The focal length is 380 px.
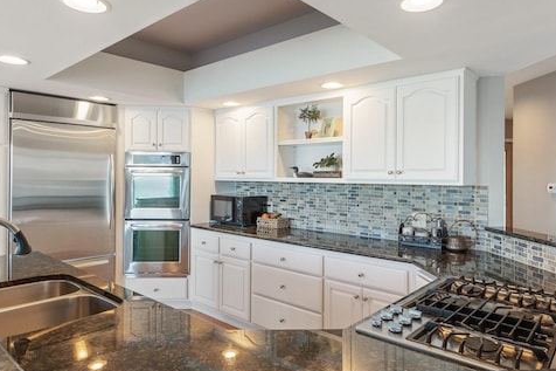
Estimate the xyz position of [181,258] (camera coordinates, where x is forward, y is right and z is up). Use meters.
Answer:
(3.93, -0.96, -0.72)

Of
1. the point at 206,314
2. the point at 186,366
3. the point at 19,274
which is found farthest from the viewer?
the point at 206,314

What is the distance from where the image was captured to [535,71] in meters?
3.30

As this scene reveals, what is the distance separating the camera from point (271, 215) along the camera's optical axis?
12.5ft

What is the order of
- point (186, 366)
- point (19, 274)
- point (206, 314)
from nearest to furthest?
point (186, 366) → point (19, 274) → point (206, 314)

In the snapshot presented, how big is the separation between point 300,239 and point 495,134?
5.50 feet

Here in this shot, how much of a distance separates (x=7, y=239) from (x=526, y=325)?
11.9 feet

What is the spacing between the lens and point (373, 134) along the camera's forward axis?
287cm

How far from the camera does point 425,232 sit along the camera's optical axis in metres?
2.83

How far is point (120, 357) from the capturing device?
3.16 ft

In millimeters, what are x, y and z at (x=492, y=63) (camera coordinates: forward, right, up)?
(2347, 1360, 770)

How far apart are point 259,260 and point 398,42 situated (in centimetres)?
209

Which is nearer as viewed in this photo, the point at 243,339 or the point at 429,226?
the point at 243,339

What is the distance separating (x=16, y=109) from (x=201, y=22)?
1.68 m

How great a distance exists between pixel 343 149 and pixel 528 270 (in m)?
1.50

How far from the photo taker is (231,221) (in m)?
3.89

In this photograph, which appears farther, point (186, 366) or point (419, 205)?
point (419, 205)

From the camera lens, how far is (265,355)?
90 cm

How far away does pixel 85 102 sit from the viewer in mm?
3602

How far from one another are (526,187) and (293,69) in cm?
279

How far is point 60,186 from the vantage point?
3465mm

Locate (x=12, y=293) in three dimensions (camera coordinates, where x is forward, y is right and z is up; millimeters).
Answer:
(1843, -1224, -494)
